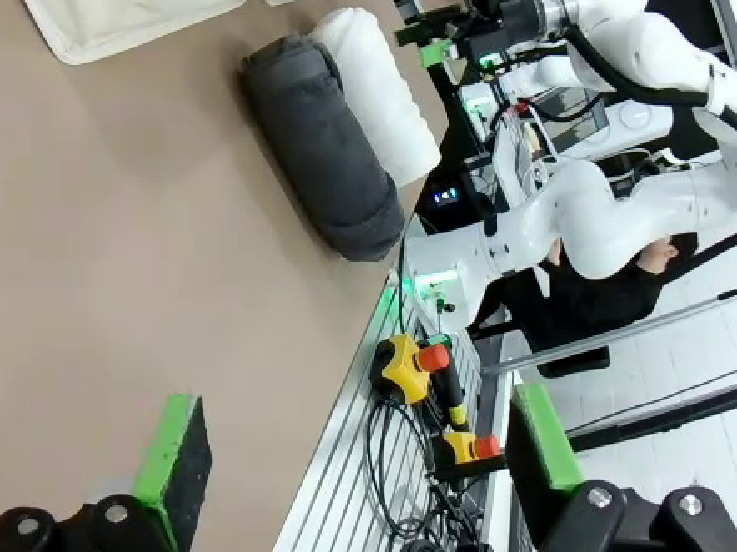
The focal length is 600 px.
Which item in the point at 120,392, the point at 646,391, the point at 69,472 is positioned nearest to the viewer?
the point at 69,472

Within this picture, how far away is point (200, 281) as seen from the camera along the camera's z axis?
38.4cm

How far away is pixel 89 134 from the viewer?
1.065 ft

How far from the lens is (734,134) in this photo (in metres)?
0.71

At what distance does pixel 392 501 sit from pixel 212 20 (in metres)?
0.66

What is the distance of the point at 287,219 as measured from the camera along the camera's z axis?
0.51 meters

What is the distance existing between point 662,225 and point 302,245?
0.68 meters

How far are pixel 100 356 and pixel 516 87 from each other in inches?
88.20

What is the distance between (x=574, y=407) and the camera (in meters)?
3.07

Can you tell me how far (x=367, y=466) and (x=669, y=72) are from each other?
2.061 feet

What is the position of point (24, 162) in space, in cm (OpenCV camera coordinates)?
(-18.0, -5.8, 27.7)

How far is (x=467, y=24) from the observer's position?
2.184 ft

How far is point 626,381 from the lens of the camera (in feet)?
9.97

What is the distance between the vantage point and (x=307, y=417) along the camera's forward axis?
44.7cm

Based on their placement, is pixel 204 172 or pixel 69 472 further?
pixel 204 172

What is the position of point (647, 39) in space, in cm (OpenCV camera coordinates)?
(32.3, -26.7, 60.6)

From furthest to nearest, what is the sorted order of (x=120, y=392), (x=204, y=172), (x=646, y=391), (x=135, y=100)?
(x=646, y=391), (x=204, y=172), (x=135, y=100), (x=120, y=392)

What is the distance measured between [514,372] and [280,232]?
1.07m

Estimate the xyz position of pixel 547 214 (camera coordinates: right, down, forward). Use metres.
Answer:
(0.315, -0.106, 1.025)

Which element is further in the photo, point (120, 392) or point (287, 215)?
point (287, 215)

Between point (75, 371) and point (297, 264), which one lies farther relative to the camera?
point (297, 264)

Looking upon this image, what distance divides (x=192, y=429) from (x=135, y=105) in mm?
302

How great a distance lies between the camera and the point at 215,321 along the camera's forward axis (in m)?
0.39
